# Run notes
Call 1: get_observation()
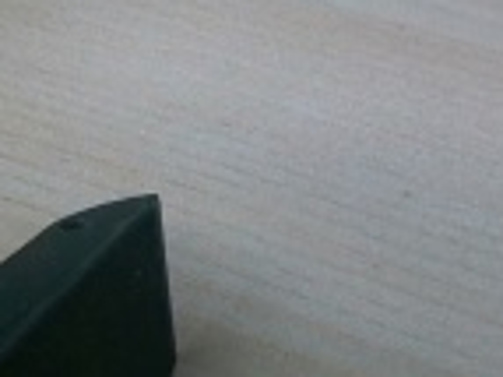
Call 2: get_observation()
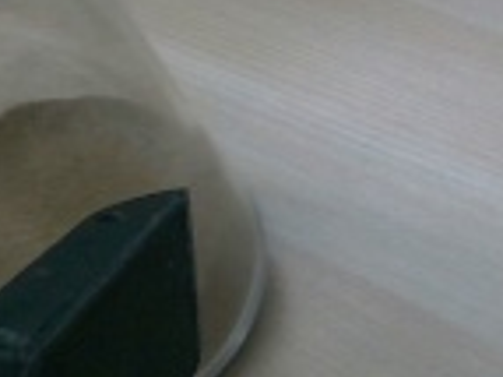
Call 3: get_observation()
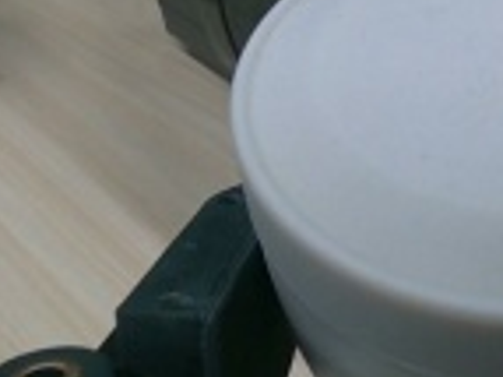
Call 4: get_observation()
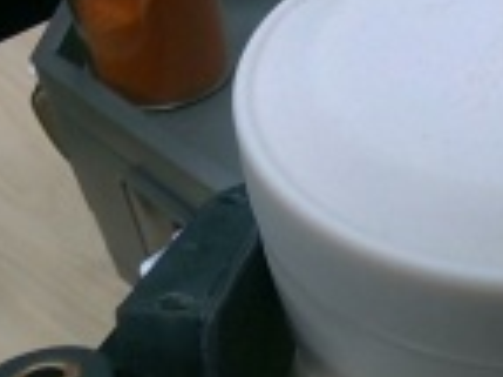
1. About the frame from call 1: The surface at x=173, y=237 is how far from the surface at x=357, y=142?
1.6 inches
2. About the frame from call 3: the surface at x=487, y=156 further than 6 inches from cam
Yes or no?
No
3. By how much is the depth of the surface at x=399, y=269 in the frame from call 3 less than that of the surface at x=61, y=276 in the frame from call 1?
0.9 inches
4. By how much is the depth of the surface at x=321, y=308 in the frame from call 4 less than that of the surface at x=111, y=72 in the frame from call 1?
4.2 inches
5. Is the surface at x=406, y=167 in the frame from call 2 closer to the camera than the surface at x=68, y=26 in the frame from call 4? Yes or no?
Yes
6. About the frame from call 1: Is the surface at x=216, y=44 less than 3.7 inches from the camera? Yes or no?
No
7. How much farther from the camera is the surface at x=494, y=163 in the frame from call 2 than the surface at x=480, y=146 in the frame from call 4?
5.6 inches
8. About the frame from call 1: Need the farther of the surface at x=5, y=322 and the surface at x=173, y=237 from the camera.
The surface at x=173, y=237
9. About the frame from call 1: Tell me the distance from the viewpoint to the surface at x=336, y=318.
5.4 inches
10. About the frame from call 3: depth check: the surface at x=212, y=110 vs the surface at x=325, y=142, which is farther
The surface at x=212, y=110
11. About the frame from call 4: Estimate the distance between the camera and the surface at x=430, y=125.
2.6 inches
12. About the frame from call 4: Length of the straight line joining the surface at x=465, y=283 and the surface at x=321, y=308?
0.6 inches
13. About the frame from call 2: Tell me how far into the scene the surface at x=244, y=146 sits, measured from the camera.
9.2 inches
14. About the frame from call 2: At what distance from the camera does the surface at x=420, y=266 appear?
7.7 inches
